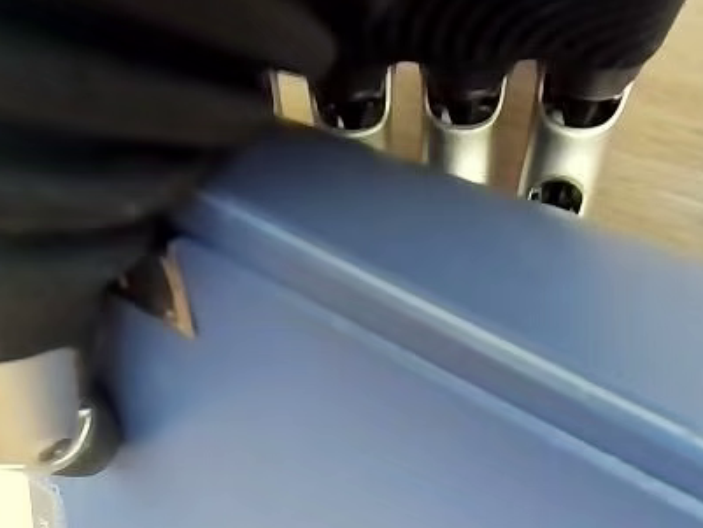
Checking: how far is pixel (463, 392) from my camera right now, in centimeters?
6.7 centimeters from the camera.
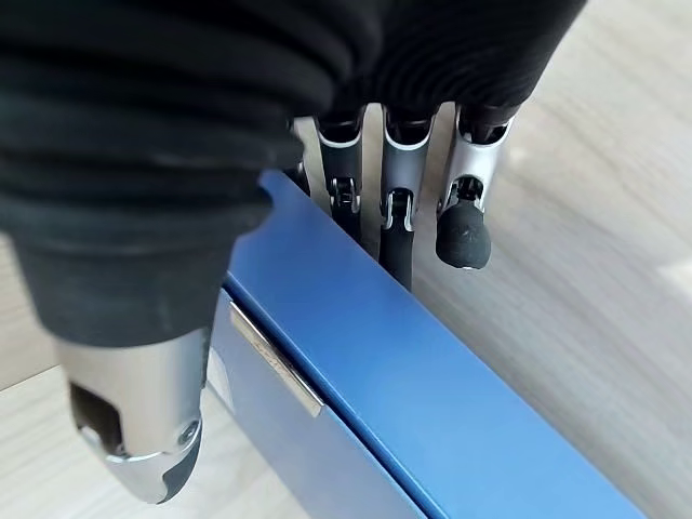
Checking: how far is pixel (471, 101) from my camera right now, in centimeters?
8.7 centimeters from the camera.
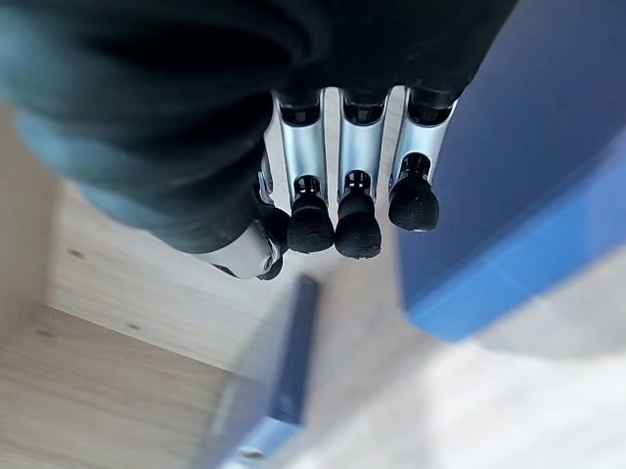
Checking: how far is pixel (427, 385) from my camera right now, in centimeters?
21.8 centimeters from the camera.
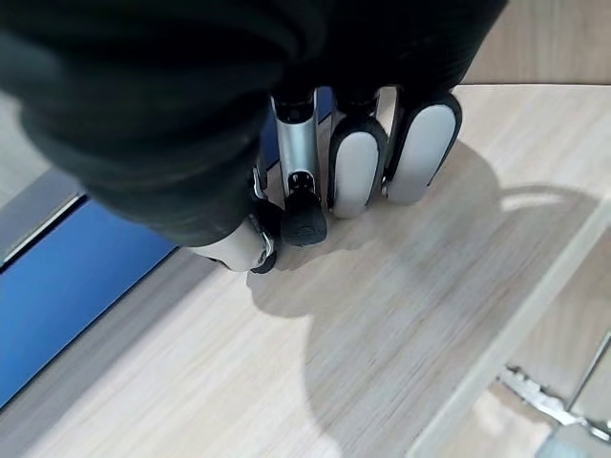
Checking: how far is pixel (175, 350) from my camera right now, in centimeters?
13.2 centimeters from the camera.
